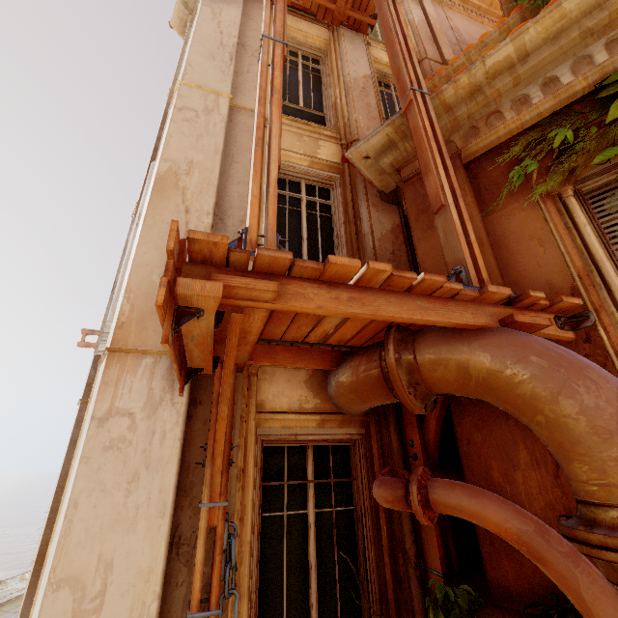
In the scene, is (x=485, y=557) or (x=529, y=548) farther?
(x=485, y=557)

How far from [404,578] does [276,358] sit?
2222 millimetres

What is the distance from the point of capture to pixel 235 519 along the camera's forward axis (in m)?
2.53

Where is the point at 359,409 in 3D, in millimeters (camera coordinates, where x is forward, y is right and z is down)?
(2857, 469, 933)

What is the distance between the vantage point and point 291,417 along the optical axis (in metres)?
3.09

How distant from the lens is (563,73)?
114 inches

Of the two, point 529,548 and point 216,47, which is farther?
point 216,47

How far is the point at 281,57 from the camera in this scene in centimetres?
276

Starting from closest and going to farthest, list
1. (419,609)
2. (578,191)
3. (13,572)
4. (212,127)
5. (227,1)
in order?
(419,609)
(578,191)
(212,127)
(227,1)
(13,572)

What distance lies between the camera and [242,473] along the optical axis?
275cm

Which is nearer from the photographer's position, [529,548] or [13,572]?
[529,548]

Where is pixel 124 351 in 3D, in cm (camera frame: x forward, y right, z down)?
(261, -156, 36)

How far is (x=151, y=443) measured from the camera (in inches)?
94.3

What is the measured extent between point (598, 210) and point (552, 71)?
1436 mm

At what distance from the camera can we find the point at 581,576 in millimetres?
1146

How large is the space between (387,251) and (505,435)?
2614 mm

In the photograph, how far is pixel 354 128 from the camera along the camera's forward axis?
526cm

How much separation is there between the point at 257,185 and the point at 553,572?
233 cm

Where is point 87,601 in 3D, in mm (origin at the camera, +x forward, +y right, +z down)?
(1943, -1394, 1837)

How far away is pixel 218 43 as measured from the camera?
16.2ft

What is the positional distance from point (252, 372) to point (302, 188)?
3.10 m

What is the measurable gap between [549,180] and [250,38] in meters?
5.56

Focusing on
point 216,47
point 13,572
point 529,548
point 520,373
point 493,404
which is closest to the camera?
point 529,548
